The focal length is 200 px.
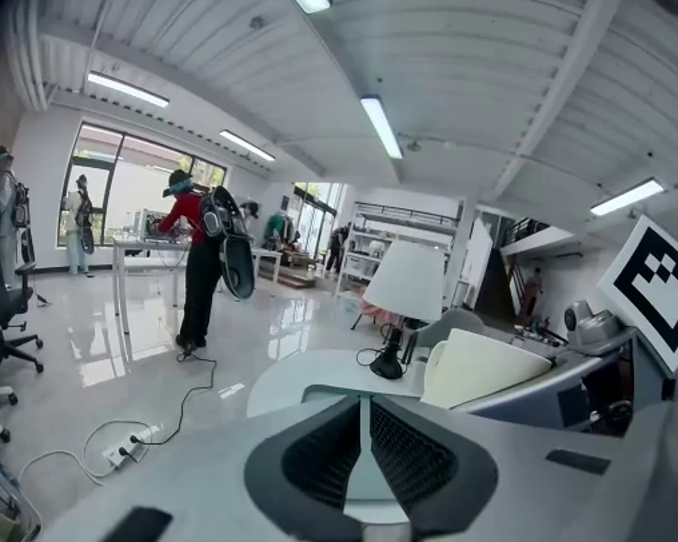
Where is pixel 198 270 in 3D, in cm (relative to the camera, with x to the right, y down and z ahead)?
(-100.6, -2.8, 132.8)

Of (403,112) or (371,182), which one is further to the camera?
(371,182)

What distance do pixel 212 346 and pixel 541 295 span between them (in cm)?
772.9

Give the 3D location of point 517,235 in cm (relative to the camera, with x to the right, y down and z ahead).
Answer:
(563.5, -133.3, 508.5)

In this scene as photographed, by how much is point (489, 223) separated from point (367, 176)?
3.89 m

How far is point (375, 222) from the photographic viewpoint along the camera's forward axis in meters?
3.95

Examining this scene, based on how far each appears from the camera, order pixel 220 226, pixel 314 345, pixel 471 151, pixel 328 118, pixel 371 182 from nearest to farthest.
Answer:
pixel 220 226 → pixel 314 345 → pixel 471 151 → pixel 328 118 → pixel 371 182

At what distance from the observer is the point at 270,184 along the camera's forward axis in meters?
5.15

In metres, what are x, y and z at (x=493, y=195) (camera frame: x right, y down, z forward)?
(2.783, -1.497, 3.064)

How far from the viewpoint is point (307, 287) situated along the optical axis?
451.0 centimetres

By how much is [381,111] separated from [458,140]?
1.26 metres

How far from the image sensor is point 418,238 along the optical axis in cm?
363.4

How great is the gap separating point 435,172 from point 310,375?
4054 millimetres

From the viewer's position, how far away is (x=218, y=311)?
2295 millimetres

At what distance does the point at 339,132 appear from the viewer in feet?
9.91

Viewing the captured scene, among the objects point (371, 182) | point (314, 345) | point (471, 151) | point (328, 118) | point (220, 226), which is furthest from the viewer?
point (371, 182)

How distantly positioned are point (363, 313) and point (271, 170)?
4.52m

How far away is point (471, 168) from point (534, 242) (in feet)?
11.78

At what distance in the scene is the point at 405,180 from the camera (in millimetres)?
3900

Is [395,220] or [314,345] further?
[395,220]

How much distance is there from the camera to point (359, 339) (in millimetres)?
2306

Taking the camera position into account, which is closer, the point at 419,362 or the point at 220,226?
the point at 419,362

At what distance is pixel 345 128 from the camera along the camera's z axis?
112.89 inches
